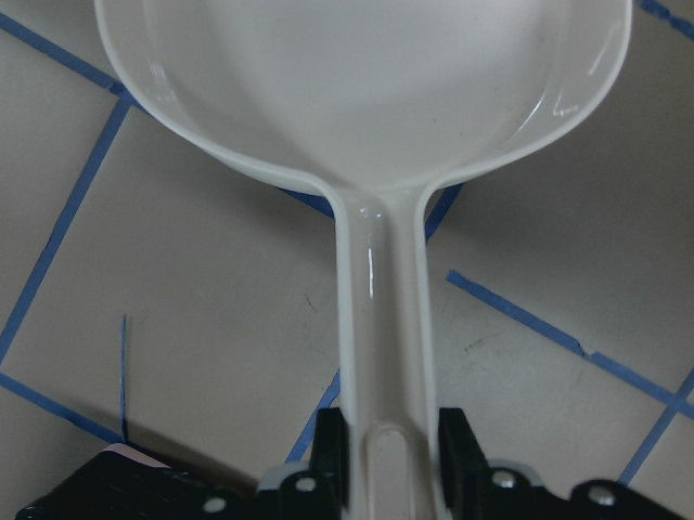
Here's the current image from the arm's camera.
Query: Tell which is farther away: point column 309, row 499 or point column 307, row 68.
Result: Farther: point column 307, row 68
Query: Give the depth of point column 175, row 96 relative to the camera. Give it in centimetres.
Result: I'd say 20.8 centimeters.
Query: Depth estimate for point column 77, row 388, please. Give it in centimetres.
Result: About 38.7 centimeters from the camera.
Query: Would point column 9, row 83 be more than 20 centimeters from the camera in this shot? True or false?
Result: True
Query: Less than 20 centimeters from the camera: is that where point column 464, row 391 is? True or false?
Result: False
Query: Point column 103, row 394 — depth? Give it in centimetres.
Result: The camera is 38.8 centimeters from point column 103, row 394.
